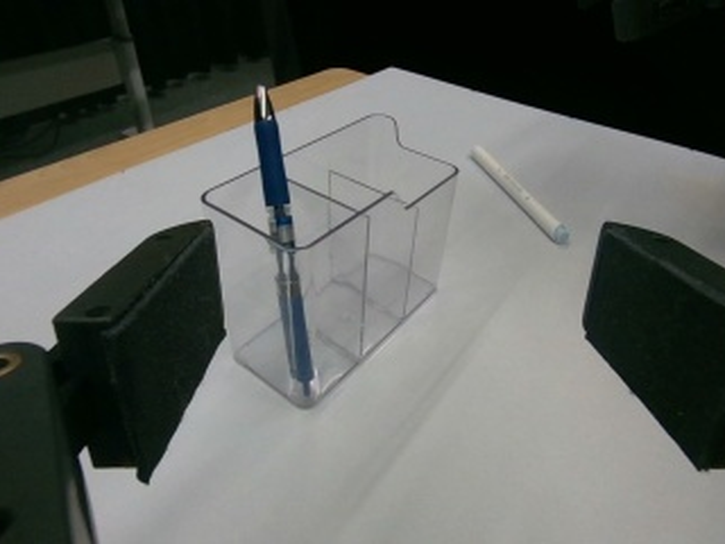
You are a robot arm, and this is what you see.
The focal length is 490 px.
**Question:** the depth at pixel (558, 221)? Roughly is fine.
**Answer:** 367 mm

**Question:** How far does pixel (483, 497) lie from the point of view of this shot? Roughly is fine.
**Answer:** 217 mm

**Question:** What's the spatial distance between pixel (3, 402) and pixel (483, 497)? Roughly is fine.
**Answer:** 205 mm

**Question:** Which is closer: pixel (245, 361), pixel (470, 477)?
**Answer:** Pixel (470, 477)

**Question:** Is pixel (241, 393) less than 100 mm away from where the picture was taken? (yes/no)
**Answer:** No

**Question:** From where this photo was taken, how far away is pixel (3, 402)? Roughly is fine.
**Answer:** 58 mm

